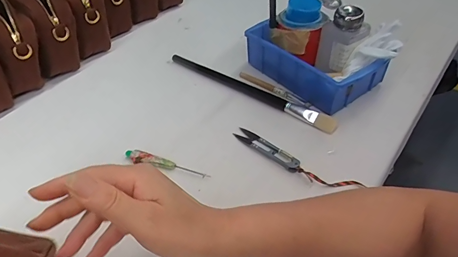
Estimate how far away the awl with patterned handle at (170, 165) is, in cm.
43.0
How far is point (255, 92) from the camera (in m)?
0.519
